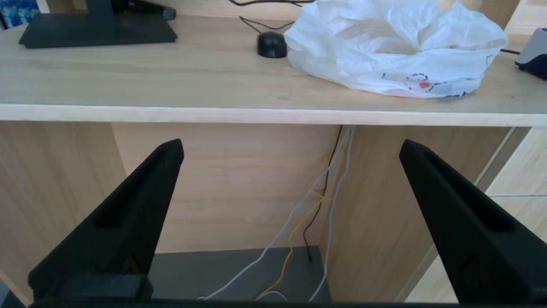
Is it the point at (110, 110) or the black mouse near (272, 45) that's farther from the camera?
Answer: The black mouse near (272, 45) lies farther out.
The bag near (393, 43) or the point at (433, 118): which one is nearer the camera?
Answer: Looks like the point at (433, 118).
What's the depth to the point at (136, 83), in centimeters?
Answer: 35.4cm.
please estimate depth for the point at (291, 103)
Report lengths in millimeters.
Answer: Somewhere near 335mm.
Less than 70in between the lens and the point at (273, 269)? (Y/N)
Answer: Y
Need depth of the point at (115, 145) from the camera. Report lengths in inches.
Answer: It's roughly 33.4in from the lens.
